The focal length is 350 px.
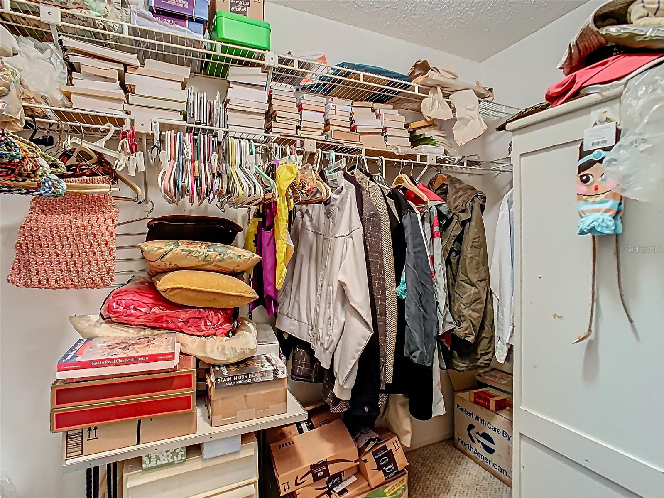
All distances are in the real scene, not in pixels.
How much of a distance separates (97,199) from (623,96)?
150 cm

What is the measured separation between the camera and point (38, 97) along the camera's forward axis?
117 centimetres

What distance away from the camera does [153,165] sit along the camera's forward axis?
4.24 feet

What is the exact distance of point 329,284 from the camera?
56.3 inches

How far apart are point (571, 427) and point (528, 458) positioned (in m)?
0.21

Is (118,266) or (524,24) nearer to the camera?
(118,266)

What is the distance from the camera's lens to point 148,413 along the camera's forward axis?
3.35 feet

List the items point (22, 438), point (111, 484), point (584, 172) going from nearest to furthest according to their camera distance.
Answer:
point (584, 172), point (111, 484), point (22, 438)

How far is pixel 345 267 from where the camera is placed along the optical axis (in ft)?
4.46

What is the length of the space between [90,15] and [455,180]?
69.4 inches

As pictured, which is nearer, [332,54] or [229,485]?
[229,485]

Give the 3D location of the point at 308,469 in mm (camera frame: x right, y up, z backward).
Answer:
(-101, -942, -1500)

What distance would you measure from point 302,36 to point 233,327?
4.99 feet

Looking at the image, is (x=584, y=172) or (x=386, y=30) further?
(x=386, y=30)

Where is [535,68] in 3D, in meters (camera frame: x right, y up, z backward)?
(1.17, 1.04, -2.02)

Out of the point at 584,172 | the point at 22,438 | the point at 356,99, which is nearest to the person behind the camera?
the point at 584,172

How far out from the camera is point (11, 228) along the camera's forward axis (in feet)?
4.47

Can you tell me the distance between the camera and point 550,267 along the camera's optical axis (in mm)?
1055

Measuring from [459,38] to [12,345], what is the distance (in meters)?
2.69

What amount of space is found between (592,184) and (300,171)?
3.06ft

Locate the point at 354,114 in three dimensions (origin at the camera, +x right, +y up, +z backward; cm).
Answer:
(11, 66, -173)

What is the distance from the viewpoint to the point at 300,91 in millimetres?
1767

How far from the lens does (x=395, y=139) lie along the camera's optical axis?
5.90 ft
